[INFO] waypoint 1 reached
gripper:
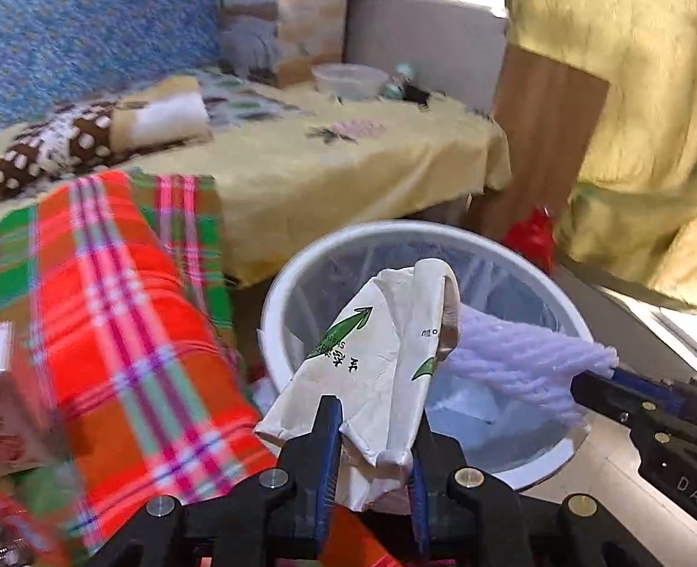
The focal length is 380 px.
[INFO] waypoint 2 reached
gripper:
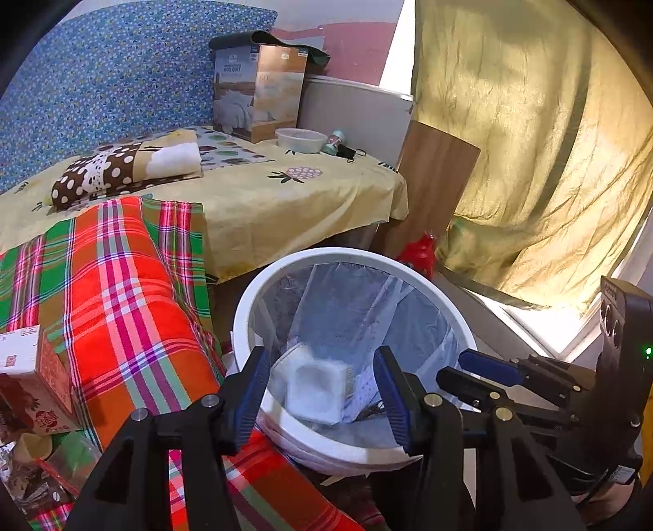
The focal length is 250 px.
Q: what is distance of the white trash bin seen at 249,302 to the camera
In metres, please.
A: 0.215 meters
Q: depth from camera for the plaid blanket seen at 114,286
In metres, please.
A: 0.175 meters
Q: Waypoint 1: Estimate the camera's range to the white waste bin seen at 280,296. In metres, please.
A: 0.250 meters
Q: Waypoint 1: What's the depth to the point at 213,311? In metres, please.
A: 0.412 meters
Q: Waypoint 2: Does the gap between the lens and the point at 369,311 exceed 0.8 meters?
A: no
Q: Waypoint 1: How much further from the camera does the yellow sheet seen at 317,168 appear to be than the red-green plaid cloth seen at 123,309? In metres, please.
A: 0.412 meters
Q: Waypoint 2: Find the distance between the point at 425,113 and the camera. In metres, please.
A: 0.802 meters
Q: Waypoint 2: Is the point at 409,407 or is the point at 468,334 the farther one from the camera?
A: the point at 468,334
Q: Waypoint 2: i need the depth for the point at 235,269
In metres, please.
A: 0.595 meters
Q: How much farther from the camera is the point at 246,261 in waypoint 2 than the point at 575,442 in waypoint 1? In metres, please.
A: 0.428 meters
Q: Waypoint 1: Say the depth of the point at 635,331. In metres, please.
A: 0.873 meters
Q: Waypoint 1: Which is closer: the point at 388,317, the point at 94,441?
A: the point at 388,317
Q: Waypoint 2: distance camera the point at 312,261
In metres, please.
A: 0.290 meters
